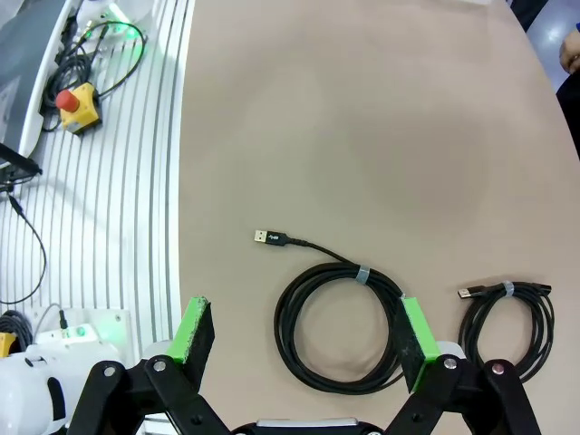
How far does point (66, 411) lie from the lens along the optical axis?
307 mm

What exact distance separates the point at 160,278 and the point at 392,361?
14.84 inches

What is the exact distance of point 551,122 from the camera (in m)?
0.384

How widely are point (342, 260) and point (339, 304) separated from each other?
0.155 feet

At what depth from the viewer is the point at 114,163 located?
0.554m

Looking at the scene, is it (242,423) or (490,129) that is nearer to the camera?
(242,423)

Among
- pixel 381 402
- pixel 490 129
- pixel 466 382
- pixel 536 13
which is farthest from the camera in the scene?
pixel 536 13

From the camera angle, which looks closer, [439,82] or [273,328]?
[273,328]

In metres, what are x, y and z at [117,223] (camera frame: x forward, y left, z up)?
(0.528, 0.311, 0.002)

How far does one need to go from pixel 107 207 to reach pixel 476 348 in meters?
0.614

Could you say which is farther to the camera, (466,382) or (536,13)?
(536,13)

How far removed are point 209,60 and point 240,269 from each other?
298 mm

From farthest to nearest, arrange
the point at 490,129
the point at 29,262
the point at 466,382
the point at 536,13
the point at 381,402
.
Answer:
1. the point at 536,13
2. the point at 29,262
3. the point at 490,129
4. the point at 381,402
5. the point at 466,382

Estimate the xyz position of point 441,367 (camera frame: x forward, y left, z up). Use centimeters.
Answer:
(9.6, -5.1, -4.9)

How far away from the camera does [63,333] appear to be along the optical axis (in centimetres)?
43.1

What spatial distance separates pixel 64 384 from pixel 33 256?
0.333 metres

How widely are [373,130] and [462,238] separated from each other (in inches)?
6.72

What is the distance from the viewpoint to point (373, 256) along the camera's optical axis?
354 millimetres

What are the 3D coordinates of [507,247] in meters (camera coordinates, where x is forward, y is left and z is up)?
(0.348, -0.268, -0.029)

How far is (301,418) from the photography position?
31.8 cm

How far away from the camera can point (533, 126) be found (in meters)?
0.383

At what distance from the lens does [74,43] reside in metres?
0.602

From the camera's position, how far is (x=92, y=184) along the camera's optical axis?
1.795 ft
